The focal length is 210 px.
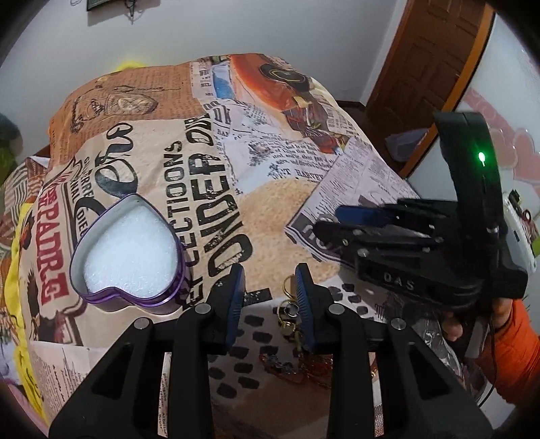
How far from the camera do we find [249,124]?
325 millimetres

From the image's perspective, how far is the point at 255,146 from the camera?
25.2 cm

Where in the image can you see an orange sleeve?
(506, 338)

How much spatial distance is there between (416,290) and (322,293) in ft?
0.178

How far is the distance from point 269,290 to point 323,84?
1860 mm

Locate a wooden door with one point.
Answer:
(422, 68)

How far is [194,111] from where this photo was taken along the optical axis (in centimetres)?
33.0

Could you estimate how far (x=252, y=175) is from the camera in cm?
21.6

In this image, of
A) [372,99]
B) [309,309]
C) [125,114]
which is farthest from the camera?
[372,99]

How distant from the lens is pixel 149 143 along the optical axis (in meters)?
0.234

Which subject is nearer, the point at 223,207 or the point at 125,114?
the point at 223,207

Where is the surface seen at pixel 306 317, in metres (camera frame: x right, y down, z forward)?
(0.015, 0.041, 0.078)

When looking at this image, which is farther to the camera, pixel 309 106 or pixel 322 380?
pixel 309 106

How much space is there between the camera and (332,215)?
20.6 centimetres

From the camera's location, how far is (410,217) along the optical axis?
0.150 metres

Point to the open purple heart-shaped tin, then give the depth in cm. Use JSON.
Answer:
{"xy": [135, 299], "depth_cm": 10.5}

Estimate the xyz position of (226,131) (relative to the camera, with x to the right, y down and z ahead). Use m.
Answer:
(-0.066, -0.129, 0.287)

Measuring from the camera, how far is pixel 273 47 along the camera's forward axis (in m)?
1.039

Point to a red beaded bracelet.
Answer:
[297,368]

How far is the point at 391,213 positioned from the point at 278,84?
48.8 cm

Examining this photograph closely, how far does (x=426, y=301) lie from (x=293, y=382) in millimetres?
88
